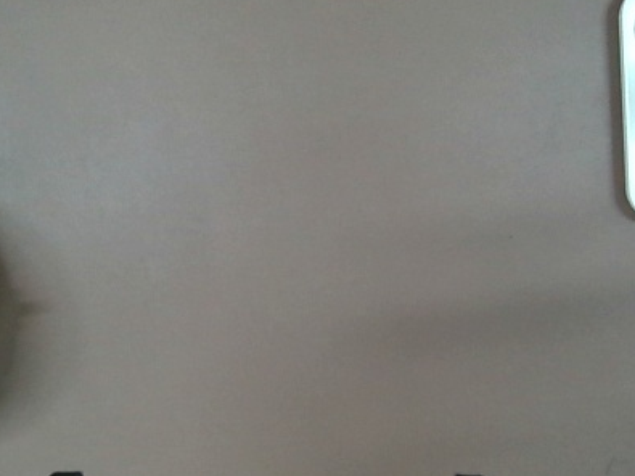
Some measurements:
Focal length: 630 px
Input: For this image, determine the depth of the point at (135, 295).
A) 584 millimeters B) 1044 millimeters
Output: A
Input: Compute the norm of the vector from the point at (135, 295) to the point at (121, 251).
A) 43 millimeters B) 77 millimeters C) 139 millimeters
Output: A
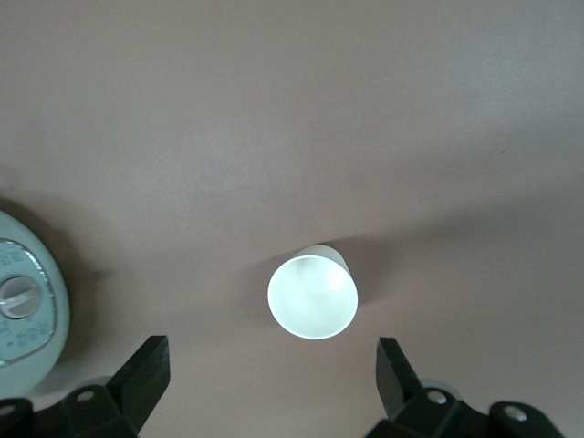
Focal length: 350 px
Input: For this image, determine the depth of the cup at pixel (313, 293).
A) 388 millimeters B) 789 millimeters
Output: A
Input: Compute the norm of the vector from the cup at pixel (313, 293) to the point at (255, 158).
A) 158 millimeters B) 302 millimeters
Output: A
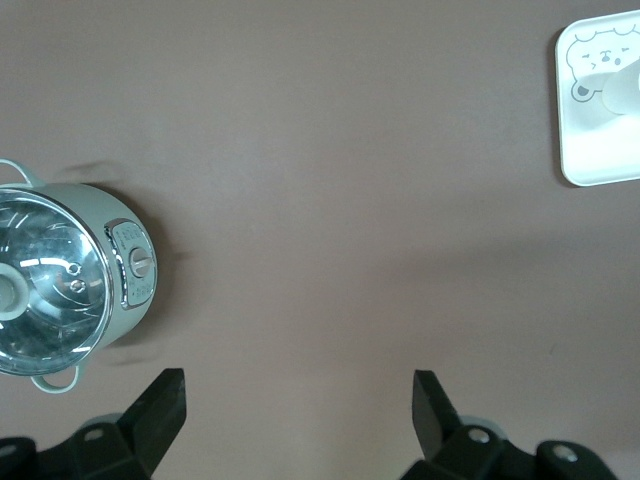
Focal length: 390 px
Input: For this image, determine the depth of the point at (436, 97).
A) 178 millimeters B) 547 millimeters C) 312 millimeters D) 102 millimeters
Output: B
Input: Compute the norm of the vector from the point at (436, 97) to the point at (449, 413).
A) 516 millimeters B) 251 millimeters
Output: A
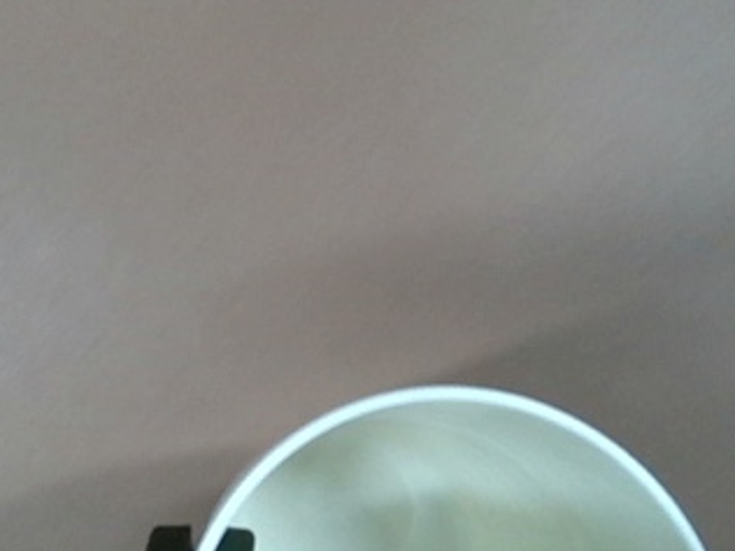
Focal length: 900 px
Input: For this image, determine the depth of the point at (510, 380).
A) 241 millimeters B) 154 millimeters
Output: A
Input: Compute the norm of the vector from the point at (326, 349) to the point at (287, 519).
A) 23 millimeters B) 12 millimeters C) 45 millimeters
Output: C
